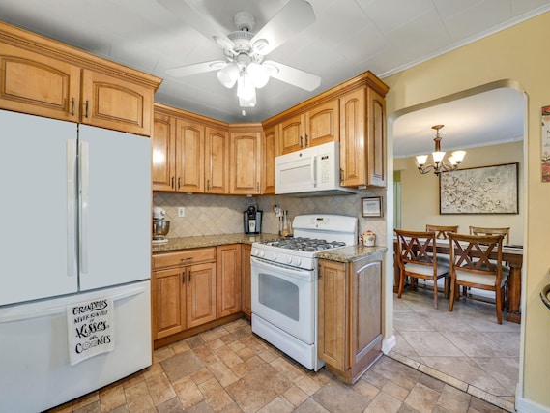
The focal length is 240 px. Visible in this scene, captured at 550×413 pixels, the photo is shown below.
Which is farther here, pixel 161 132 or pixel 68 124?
pixel 161 132

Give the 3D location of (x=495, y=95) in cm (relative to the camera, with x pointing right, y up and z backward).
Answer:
(233, 118, -245)

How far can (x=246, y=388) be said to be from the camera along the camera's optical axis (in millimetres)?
1683

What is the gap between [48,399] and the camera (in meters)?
1.51

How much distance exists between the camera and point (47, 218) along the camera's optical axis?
4.87 ft

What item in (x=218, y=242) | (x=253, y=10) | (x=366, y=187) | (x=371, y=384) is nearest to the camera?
(x=253, y=10)

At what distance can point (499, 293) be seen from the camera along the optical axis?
8.09 ft

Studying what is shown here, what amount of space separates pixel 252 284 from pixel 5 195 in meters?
1.82

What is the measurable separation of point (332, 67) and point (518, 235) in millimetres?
4274

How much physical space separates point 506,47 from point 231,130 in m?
2.47

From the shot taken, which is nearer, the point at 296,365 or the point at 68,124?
the point at 68,124

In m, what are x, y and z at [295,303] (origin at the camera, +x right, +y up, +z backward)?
(0.17, -0.78, -1.93)

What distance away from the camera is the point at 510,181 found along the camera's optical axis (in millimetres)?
3889

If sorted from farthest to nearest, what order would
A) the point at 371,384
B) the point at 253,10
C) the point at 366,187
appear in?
the point at 366,187, the point at 371,384, the point at 253,10

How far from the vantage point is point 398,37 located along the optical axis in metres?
1.65

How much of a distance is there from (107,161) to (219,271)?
4.62 feet

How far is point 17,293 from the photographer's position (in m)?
1.42

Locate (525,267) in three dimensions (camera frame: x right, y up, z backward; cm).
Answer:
(157, -38, -144)

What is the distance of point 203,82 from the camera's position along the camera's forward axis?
2.30m

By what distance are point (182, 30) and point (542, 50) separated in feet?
7.34

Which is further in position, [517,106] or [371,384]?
[517,106]

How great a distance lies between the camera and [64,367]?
155 cm

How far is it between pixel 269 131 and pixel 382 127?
4.13 ft
